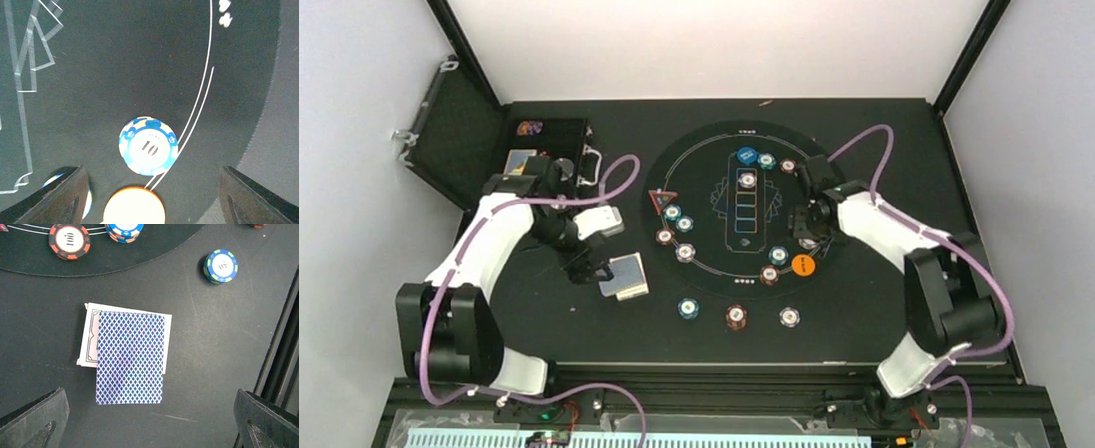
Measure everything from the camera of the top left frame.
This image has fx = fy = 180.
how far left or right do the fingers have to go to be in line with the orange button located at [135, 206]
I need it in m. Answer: 0.013 m left
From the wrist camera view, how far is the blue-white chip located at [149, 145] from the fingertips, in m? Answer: 0.042 m
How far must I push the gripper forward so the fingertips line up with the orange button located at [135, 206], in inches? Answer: 1.0 in
